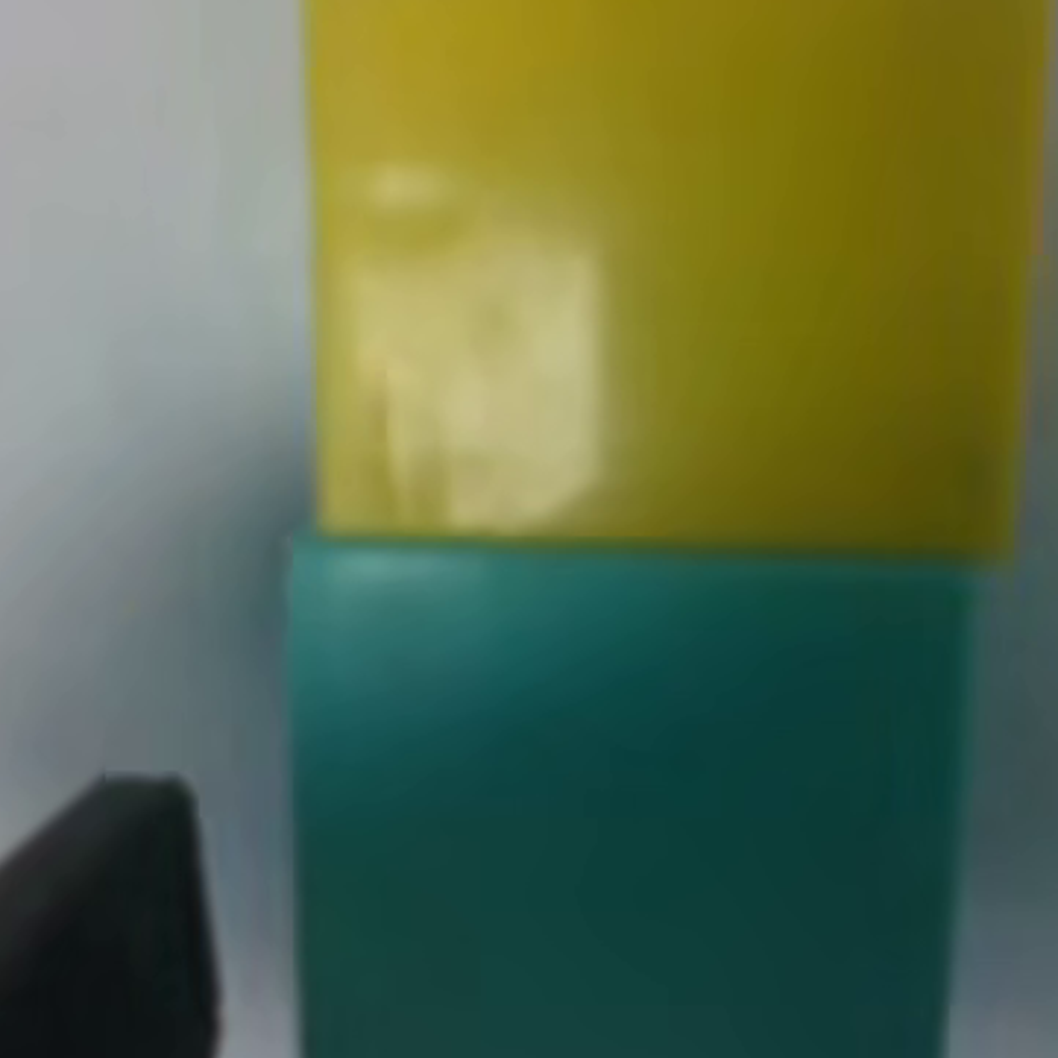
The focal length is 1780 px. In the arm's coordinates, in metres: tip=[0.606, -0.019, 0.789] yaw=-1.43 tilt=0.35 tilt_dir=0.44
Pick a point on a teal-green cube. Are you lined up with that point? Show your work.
Teal-green cube: pixel (625, 825)
Where the gripper would land: (711, 842)
Gap right in the image ≈ -0.004 m
Gap up in the image ≈ 0.005 m
Image right, in the arm's axes = (cos(yaw), sin(yaw)) = (cos(-1.43), sin(-1.43)) = (0.140, -0.990)
Image up, in the arm's axes = (-sin(yaw), cos(yaw)) = (0.990, 0.140)
Move = gap right × image right + gap up × image up = -0.004 × (0.140, -0.990) + 0.005 × (0.990, 0.140) = (0.004, 0.005) m
New position = tip + move = (0.606, -0.019) + (0.004, 0.005) = (0.610, -0.014) m
Distance to move = √(0.004² + 0.005²) = 0.006 m
Lined up (within 0.02 m)? 0.006 < 0.02, so yes
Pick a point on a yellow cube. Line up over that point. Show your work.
Yellow cube: pixel (684, 180)
Where the gripper would land: (711, 842)
Gap right in the image ≈ -0.001 m
Gap up in the image ≈ 0.044 m
Image right, in the arm's axes = (cos(yaw), sin(yaw)) = (cos(-1.43), sin(-1.43)) = (0.140, -0.990)
Image up, in the arm's axes = (-sin(yaw), cos(yaw)) = (0.990, 0.140)
Move = gap right × image right + gap up × image up = -0.001 × (0.140, -0.990) + 0.044 × (0.990, 0.140) = (0.043, 0.007) m
New position = tip + move = (0.606, -0.019) + (0.043, 0.007) = (0.649, -0.012) m
Distance to move = √(0.043² + 0.007²) = 0.044 m
Lined up before the move (within 0.02 m)? 0.044 ≥ 0.02, so no
